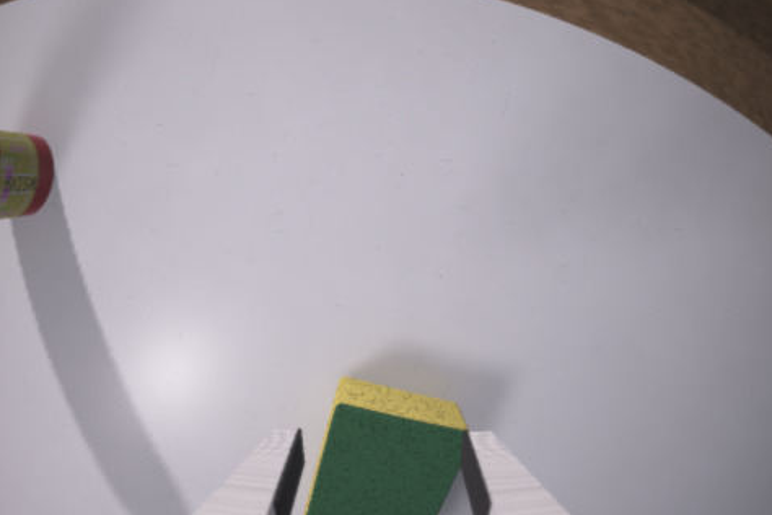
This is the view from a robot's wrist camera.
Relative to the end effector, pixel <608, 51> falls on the right.
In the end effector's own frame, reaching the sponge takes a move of 0.2 centimetres to the left, 6.6 centimetres down and 6.9 centimetres forward.
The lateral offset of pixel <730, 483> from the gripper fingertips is 33.9 centimetres to the right.
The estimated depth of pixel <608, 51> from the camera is 18.3 centimetres.
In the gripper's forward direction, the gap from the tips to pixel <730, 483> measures 11.9 centimetres.
